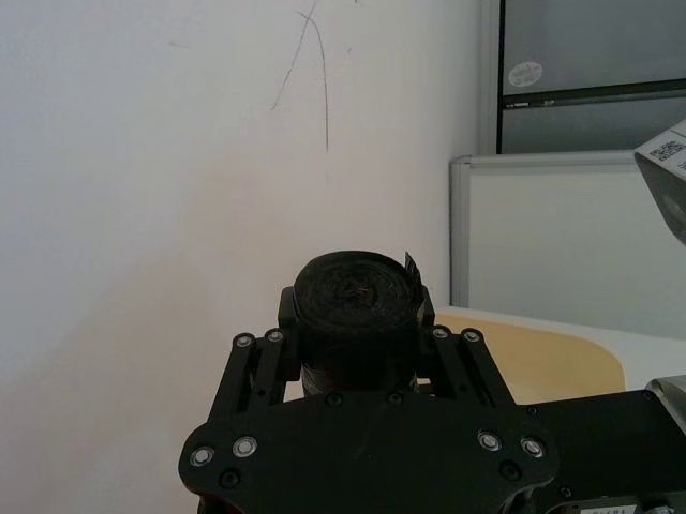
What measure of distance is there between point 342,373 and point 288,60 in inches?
10.45

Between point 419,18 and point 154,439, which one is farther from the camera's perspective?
point 419,18

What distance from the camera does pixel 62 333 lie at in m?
0.193

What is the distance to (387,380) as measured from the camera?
0.160m

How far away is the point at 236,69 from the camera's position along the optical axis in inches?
11.00

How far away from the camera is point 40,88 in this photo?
17.5cm

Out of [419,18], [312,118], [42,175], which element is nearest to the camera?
[42,175]

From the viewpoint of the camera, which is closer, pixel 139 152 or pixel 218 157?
pixel 139 152

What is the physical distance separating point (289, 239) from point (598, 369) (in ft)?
1.171

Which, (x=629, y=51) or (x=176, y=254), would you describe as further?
(x=629, y=51)

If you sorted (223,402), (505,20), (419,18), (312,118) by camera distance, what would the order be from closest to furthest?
(223,402) < (312,118) < (419,18) < (505,20)

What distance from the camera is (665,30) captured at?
88.9cm

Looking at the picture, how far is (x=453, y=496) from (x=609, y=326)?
910 millimetres

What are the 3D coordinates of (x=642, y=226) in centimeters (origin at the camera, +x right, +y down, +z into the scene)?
(55.4, -5.9, 77.0)

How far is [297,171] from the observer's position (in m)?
0.362

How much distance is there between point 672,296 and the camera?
2.568 feet

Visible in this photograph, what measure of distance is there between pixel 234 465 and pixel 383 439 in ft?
0.129

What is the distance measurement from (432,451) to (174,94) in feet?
0.738

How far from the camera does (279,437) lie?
11.4 centimetres

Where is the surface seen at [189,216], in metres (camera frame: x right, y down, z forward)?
(-0.093, -0.025, 0.257)

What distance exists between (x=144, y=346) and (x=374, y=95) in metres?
0.377

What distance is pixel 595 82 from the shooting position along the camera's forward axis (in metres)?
0.964

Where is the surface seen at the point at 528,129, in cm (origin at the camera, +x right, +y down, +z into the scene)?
(47.0, -32.6, 105.5)
